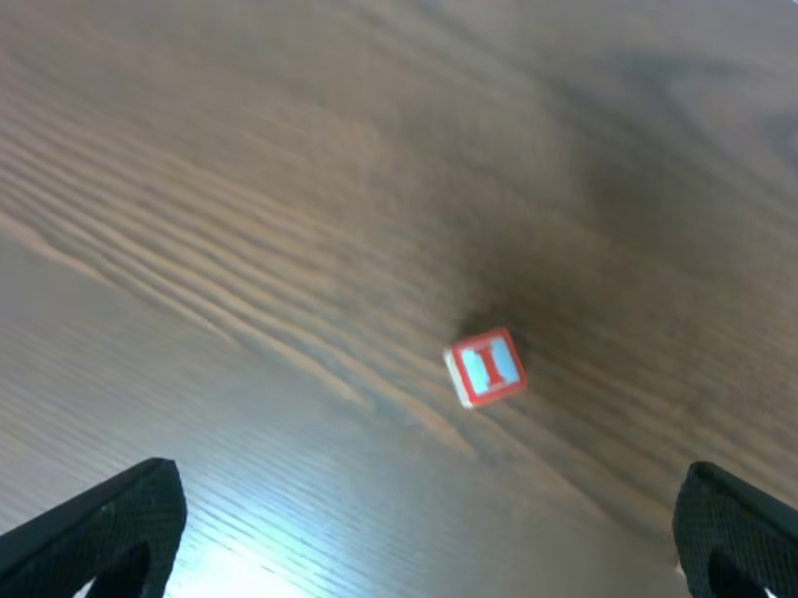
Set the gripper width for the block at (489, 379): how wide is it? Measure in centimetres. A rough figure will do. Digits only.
3
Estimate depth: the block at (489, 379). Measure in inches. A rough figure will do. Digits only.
10
